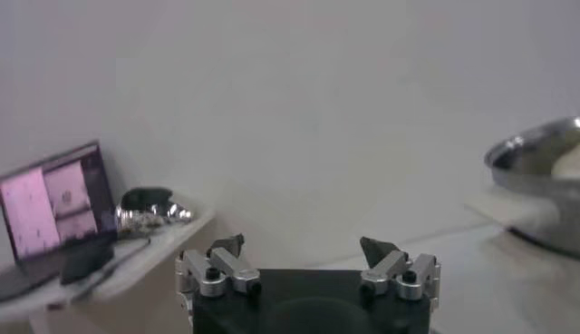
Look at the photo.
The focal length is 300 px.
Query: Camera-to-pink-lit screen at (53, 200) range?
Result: Looks like 800 mm.
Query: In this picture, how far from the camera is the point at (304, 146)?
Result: 691 mm from the camera.
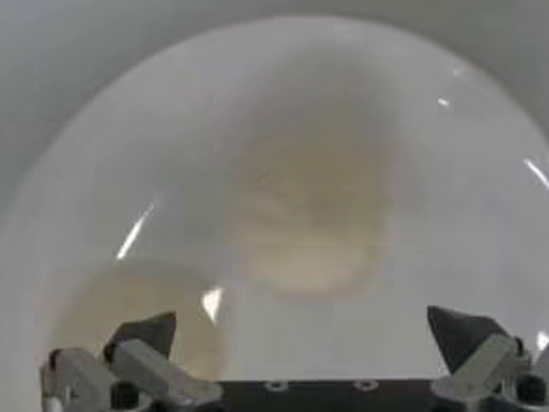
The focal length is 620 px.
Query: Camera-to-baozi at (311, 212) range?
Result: Looks like 314 mm.
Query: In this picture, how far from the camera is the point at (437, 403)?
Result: 159 mm from the camera.
